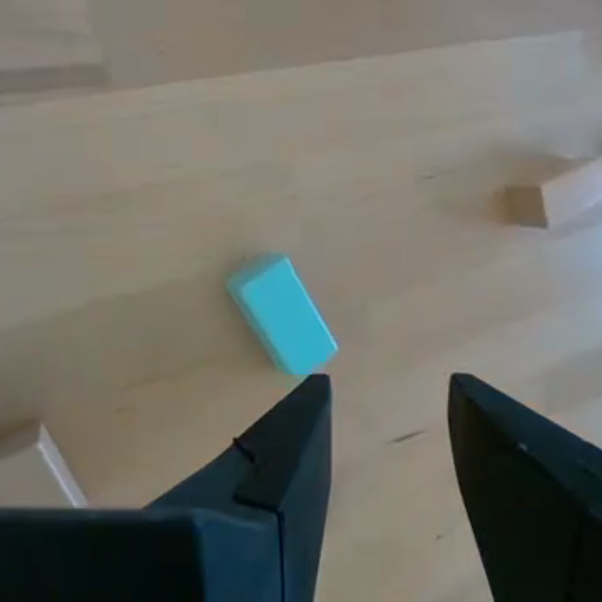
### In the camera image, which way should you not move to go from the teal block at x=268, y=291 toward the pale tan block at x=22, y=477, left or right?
right

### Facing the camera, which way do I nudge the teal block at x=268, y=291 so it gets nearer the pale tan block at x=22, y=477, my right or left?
right

